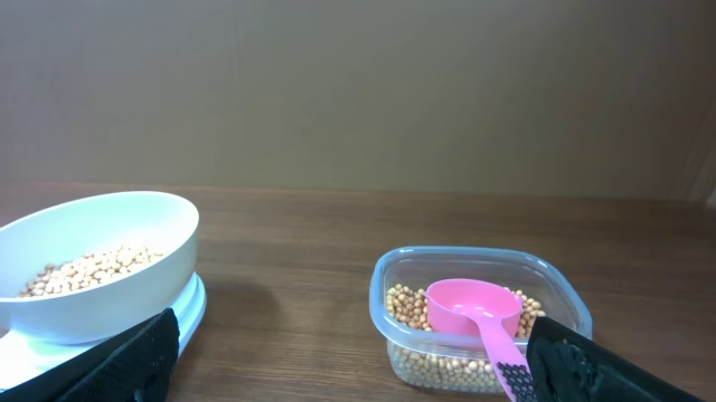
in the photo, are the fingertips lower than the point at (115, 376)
no
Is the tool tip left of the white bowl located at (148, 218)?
no
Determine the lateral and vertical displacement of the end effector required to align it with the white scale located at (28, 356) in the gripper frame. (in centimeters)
left: 24.9 centimeters, then down: 15.2 centimeters
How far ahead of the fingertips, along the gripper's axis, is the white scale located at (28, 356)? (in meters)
0.126 meters
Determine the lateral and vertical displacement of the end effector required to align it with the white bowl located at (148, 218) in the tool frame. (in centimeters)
left: 21.9 centimeters, then down: 10.4 centimeters
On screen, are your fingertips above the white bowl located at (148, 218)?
no
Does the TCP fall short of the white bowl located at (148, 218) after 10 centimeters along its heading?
yes
